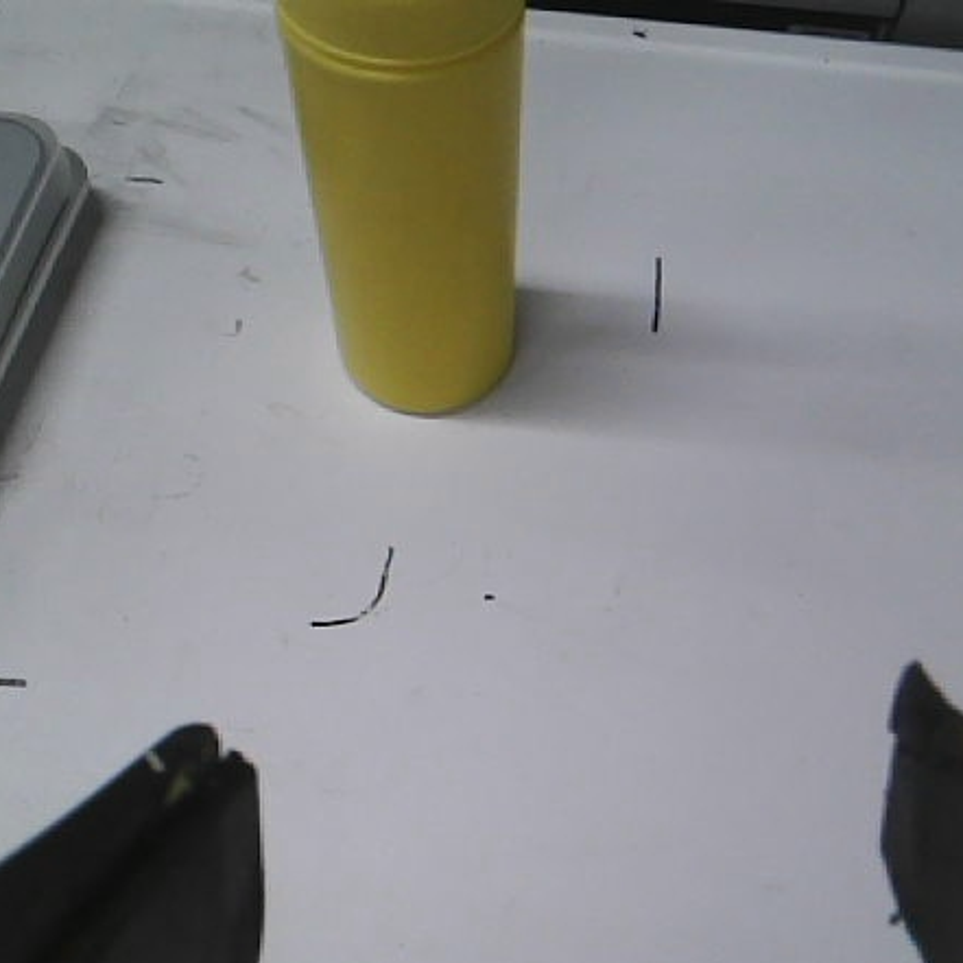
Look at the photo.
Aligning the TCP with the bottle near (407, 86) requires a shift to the left.
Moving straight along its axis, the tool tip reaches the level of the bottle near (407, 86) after 7.2 in.
